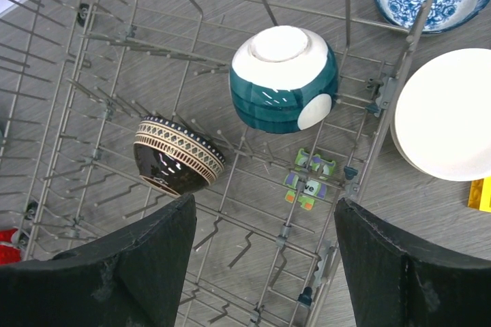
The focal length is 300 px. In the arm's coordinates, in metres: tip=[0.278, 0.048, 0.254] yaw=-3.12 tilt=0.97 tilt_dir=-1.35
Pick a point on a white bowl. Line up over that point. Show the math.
White bowl: pixel (466, 122)
Where the gripper would land: (318, 193)
Gap right in the picture ≈ 0.139 m
Gap up in the picture ≈ 0.064 m
Picture right, in the arm's axes = (cos(yaw), sin(yaw)) = (cos(-3.12), sin(-3.12)) = (-1.000, -0.022)
Picture up, in the arm's axes = (-sin(yaw), cos(yaw)) = (0.022, -1.000)
Move = gap right · picture right + gap up · picture up = 0.139 · (-1.000, -0.022) + 0.064 · (0.022, -1.000) = (-0.138, -0.067) m
Goal = tip + move = (0.278, 0.048) + (-0.138, -0.067) = (0.140, -0.019) m
Distance to move = √((-0.138)² + (-0.067)²) = 0.153 m
Lined up already (within 0.02 m)? 0.153 ≥ 0.02, so no
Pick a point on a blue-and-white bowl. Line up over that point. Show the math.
Blue-and-white bowl: pixel (283, 68)
Where the gripper would land: (318, 193)
Gap right in the picture ≈ -0.014 m
Gap up in the picture ≈ 0.109 m
Picture right, in the arm's axes = (cos(yaw), sin(yaw)) = (cos(-3.12), sin(-3.12)) = (-1.000, -0.022)
Picture up, in the arm's axes = (-sin(yaw), cos(yaw)) = (0.022, -1.000)
Move = gap right · picture right + gap up · picture up = -0.014 · (-1.000, -0.022) + 0.109 · (0.022, -1.000) = (0.016, -0.109) m
Goal = tip + move = (0.278, 0.048) + (0.016, -0.109) = (0.294, -0.061) m
Distance to move = √(0.016² + (-0.109)²) = 0.110 m
Lined up already (within 0.02 m)? 0.110 ≥ 0.02, so no
